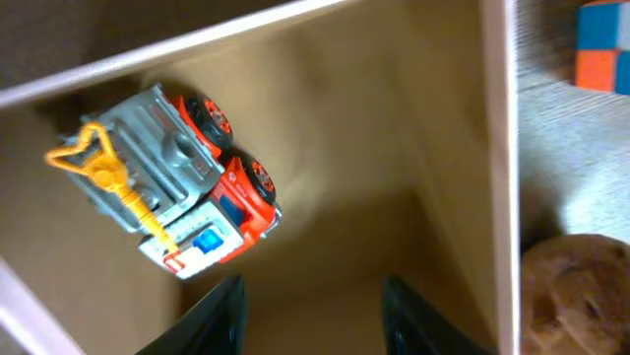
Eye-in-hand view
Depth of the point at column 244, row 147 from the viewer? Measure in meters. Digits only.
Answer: 0.200
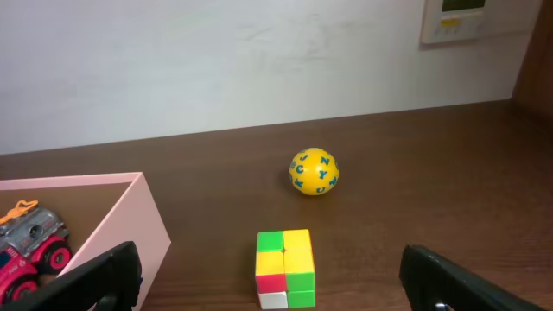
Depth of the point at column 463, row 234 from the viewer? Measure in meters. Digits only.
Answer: 0.309
